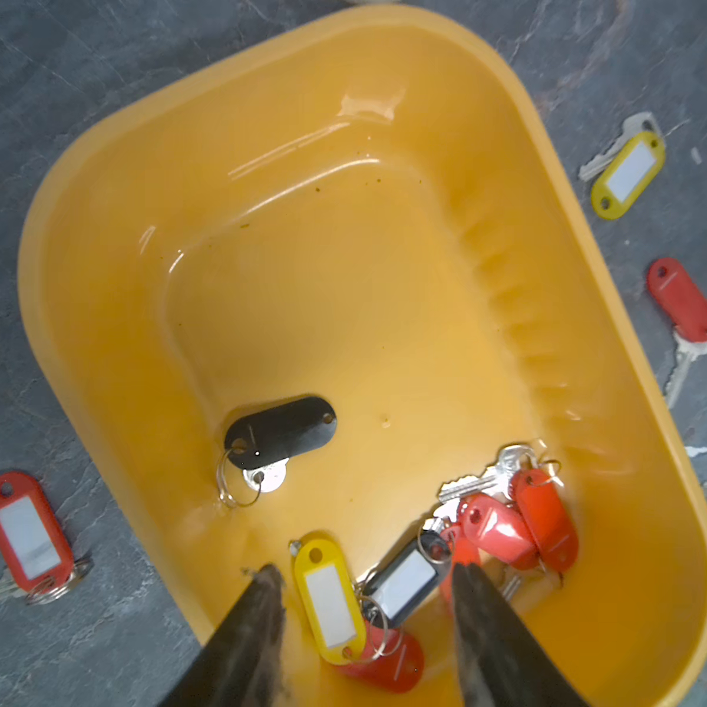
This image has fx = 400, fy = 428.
Question: If motion from the yellow tag at 640,158's position to the white insert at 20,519's position continued one more equal step, would it end up to the right or left of the white insert?
Answer: left

Question: If the robot grabbed at the view's centre and missed the white insert, which way should the next attempt move, right or left?
Answer: left

Question: Which side of the image, right or left, is nearer to the red-tagged key at 672,288?
Answer: right

